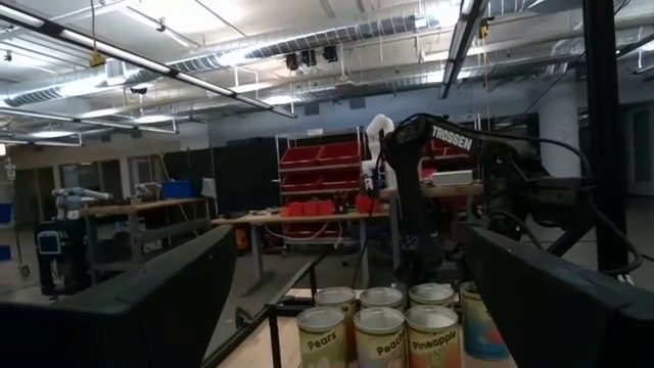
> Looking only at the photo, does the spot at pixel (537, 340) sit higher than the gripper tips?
No.
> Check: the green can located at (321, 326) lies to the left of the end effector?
Yes.
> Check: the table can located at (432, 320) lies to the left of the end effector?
No.
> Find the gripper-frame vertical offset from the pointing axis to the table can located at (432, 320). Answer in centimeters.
Move the gripper 24.6 cm down.
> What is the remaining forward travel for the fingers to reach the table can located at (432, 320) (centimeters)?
Roughly 23.9 cm ahead of the tips.
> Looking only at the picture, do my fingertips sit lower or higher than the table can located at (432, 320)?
The fingertips are higher in the picture.
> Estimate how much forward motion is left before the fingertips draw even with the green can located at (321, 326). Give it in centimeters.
Close to 24.1 cm.
